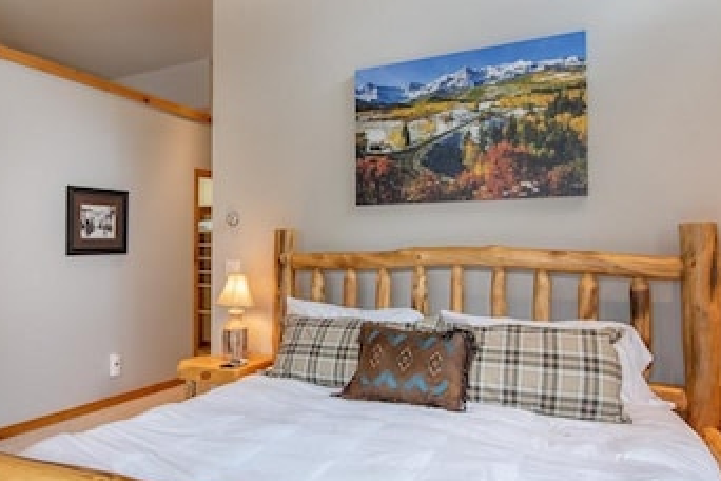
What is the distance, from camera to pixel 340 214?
3.20 meters

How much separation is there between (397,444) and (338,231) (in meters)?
1.61

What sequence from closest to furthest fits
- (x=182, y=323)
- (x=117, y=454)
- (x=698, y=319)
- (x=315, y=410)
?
(x=117, y=454) → (x=315, y=410) → (x=698, y=319) → (x=182, y=323)

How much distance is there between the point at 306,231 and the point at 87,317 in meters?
2.10

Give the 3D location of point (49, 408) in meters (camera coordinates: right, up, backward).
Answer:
(-2.25, -1.21, -3.83)

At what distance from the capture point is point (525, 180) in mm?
2813

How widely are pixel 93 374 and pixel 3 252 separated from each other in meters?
1.21

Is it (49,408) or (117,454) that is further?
(49,408)

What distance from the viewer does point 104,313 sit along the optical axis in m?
4.31

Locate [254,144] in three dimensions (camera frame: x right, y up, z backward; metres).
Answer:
(-0.66, 0.58, -3.40)

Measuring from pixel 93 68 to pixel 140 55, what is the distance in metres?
0.59

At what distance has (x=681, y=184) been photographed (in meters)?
2.66

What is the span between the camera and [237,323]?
321 cm

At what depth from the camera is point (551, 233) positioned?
9.22 feet

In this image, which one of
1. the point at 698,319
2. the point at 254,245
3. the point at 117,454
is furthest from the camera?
the point at 254,245

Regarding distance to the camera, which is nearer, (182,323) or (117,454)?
(117,454)

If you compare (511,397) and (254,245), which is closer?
(511,397)

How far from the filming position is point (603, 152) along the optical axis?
275 centimetres

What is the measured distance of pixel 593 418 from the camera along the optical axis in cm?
218

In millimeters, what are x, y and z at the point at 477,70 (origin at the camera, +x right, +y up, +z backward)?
(538, 818, -2887)

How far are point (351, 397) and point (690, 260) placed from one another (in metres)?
1.48

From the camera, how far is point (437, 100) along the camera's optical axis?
9.69ft

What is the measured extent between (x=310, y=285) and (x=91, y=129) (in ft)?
7.55
